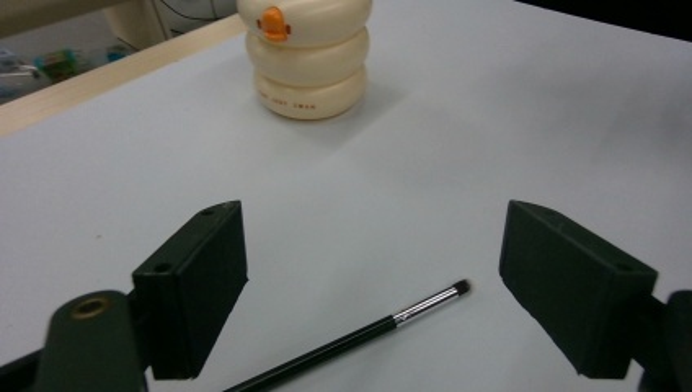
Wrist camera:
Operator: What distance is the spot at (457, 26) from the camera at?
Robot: About 43.9 centimeters
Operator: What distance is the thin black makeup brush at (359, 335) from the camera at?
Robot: About 18.7 centimeters
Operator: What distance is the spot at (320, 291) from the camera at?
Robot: About 20.6 centimeters
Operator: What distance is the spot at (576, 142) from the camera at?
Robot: About 29.7 centimeters
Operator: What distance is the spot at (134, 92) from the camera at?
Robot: About 34.0 centimeters
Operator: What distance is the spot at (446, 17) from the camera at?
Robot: About 45.6 centimeters
